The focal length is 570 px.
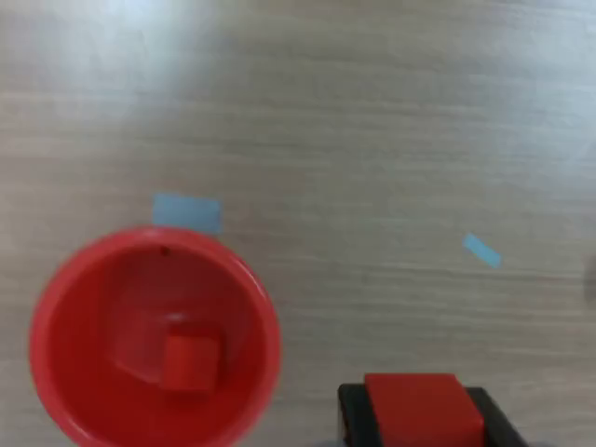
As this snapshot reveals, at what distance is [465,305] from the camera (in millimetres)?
315

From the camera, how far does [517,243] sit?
0.315m

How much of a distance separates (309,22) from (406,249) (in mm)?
128

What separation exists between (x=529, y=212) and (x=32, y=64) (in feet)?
0.873

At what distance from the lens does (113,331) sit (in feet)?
0.940

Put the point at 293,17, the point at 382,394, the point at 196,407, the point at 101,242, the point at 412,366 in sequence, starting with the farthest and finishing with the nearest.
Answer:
the point at 412,366
the point at 293,17
the point at 196,407
the point at 101,242
the point at 382,394

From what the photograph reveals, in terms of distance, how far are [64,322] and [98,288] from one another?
0.119ft

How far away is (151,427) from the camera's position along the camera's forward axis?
9.75 inches

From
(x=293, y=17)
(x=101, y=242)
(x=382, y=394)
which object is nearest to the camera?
(x=382, y=394)

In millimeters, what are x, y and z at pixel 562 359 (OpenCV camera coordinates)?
(151, 76, 326)

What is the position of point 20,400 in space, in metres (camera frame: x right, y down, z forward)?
(-0.140, 0.089, 0.291)

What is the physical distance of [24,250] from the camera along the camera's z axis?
0.283 m

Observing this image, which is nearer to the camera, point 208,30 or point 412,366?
point 208,30

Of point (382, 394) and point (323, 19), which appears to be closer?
point (382, 394)

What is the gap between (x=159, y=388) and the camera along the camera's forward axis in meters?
0.284

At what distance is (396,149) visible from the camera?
0.301 meters

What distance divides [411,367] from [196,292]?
12.5 centimetres

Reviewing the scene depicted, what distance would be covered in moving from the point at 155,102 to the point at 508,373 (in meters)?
0.241

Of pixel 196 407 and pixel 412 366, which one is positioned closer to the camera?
pixel 196 407

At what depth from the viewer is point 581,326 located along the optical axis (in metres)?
0.325

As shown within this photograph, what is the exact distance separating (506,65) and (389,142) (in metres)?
0.074

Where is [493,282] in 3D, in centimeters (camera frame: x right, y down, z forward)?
(10.8, 3.2, 31.6)

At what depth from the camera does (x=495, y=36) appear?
30.1 cm
